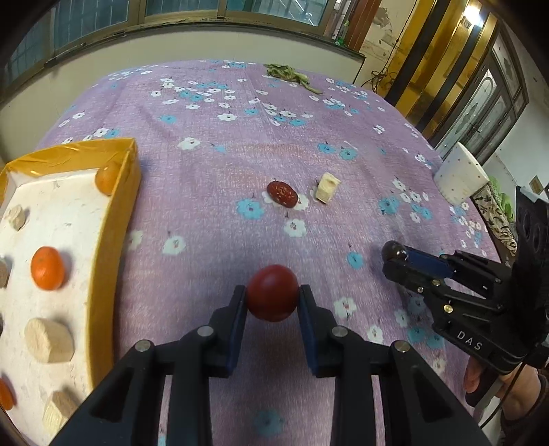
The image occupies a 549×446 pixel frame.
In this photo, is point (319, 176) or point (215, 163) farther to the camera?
point (319, 176)

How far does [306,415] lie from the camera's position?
0.106 metres

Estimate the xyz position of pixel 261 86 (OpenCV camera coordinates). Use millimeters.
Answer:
(-19, -296, 341)

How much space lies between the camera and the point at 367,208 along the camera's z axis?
21.9 cm

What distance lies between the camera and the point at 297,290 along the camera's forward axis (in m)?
0.111

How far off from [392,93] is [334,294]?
5.101 ft

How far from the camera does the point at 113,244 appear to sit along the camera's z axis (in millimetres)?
116

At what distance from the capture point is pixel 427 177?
0.320 meters

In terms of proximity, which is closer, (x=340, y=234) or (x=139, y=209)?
(x=139, y=209)

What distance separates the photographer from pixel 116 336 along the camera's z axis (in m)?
0.105

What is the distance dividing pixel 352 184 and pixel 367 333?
0.166 metres

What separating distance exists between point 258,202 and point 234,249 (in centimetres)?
5.2

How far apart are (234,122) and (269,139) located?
0.191 feet

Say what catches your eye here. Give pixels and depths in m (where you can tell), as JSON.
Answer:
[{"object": "red date", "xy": [282, 194], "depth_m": 0.181}, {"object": "round red fruit", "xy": [272, 297], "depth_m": 0.103}, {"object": "purple floral cloth", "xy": [213, 192], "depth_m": 0.183}, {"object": "yellow tray", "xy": [118, 219], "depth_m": 0.125}, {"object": "white speckled cup", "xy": [461, 178]}, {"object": "pale cut chunk", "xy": [328, 187], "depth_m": 0.189}]

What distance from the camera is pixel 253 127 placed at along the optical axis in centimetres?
25.0

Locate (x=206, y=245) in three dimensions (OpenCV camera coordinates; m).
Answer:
(-0.050, 0.007, 0.157)

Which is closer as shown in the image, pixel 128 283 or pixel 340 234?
pixel 128 283

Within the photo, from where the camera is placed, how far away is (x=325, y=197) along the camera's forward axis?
7.70 inches
